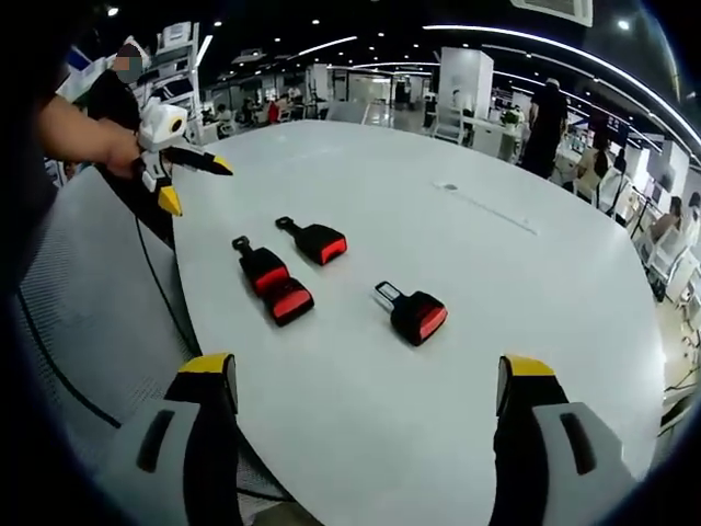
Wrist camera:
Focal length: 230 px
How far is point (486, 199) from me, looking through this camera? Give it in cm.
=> ~55.9 cm
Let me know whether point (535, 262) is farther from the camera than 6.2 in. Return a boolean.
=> true
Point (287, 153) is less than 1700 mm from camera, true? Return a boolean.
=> true
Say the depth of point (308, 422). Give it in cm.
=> ~17.1 cm
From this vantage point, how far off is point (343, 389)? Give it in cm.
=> ~20.0 cm
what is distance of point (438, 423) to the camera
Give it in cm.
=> ~17.1 cm
